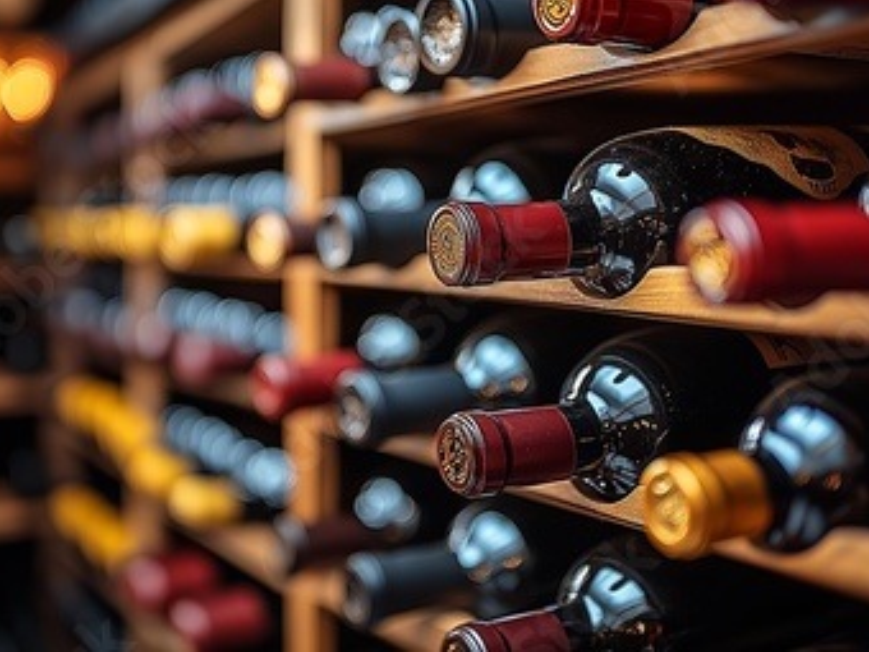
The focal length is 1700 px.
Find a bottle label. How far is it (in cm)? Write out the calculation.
Location: (793, 154)
Edge pixels: (670, 129), (867, 172)
Size in pixels = sqrt((867 - 670)**2 + (172 - 129)**2) = 202 px
True size ~ 7.5 cm
Distance from the camera = focal length * true size / size in pixels = 1700 * 7.5 / 202 = 63.1 cm
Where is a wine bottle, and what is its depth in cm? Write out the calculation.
Location: (637, 205)
Edge pixels: (433, 267), (852, 139)
Size in pixels = sqrt((852 - 433)**2 + (267 - 139)**2) = 438 px
True size ~ 16.6 cm
Distance from the camera = focal length * true size / size in pixels = 1700 * 16.6 / 438 = 64.4 cm
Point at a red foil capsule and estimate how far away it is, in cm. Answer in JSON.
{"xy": [783, 249], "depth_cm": 52.5}
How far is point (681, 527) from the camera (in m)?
0.57
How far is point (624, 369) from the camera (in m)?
0.65
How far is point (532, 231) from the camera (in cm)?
62.6
